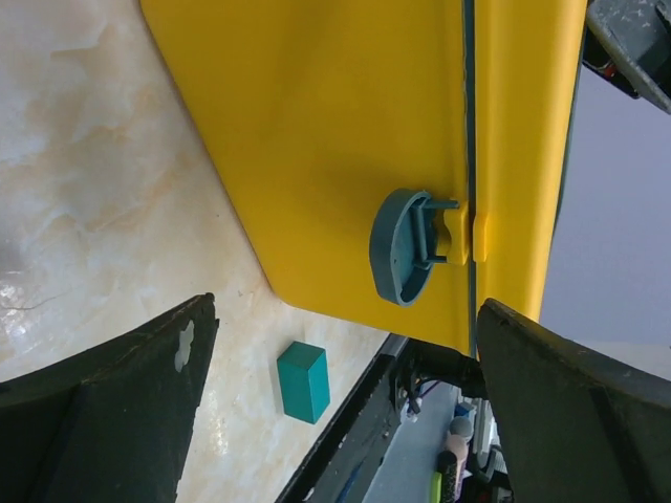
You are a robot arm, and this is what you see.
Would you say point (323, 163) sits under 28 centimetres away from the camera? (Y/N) Y.
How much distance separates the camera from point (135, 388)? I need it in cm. Approx. 9.4 centimetres.
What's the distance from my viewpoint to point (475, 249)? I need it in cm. Approx. 17.3 centimetres.
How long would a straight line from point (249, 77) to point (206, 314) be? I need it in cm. Approx. 9.2 centimetres.
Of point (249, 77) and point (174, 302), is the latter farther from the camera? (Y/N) Y.
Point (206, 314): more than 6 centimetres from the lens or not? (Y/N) Y.
